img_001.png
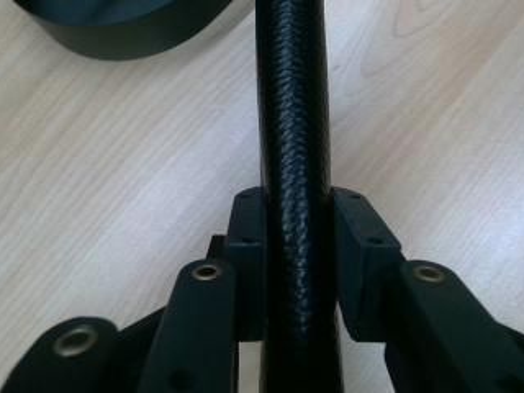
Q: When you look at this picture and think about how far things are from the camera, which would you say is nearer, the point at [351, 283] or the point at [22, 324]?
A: The point at [351, 283]
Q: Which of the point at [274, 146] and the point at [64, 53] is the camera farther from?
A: The point at [64, 53]
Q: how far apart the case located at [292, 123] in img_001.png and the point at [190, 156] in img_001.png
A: 11.0 cm
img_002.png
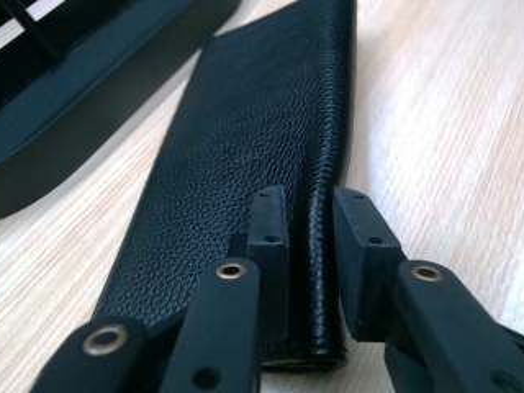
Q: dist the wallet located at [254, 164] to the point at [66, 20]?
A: 29.1 cm
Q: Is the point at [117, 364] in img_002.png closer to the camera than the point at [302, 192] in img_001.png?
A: Yep
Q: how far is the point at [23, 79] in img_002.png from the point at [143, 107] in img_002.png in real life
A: 15.2 cm
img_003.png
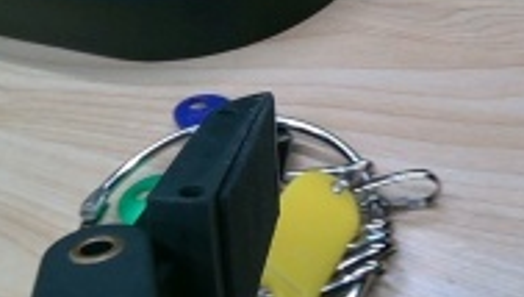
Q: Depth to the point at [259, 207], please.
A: 9.1 cm
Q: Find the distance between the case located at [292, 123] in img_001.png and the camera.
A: 9.8 cm
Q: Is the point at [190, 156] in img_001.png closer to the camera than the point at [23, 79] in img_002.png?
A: Yep
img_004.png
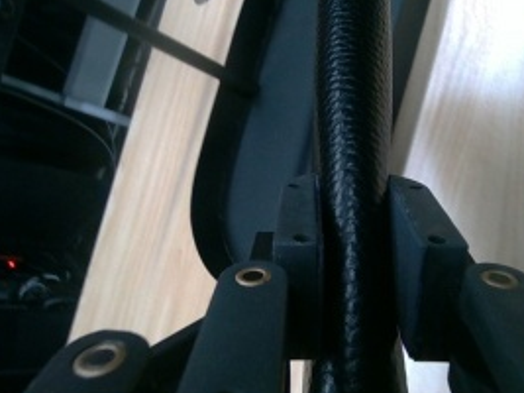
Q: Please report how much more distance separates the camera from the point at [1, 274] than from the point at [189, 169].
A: 119.1 cm
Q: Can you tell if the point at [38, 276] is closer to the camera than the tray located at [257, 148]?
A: Nope
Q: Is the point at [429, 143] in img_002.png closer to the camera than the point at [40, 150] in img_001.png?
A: Yep
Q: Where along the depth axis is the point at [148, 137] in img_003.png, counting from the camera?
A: 22.1 cm
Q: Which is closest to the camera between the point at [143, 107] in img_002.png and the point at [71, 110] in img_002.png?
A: The point at [71, 110] in img_002.png
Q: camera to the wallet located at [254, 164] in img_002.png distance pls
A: 13.6 cm
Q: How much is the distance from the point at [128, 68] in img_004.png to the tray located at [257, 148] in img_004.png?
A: 131.5 cm
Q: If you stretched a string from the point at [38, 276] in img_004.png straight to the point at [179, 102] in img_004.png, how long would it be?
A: 146.8 cm
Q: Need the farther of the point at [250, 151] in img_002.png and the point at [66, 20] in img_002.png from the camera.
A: The point at [66, 20] in img_002.png
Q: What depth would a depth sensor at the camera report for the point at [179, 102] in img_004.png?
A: 45.8 cm
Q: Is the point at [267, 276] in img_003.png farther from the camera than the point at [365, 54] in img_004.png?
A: Yep
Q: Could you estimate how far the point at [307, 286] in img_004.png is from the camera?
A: 7.7 cm
